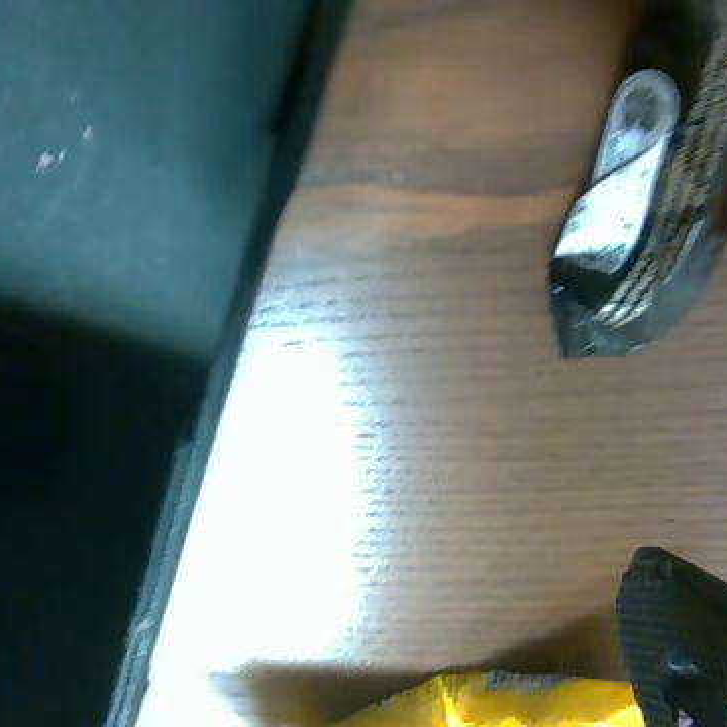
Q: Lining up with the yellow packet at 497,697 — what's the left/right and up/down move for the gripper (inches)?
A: 2.4 in to the right; 4.3 in down
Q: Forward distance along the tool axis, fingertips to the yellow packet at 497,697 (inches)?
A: 2.7 in
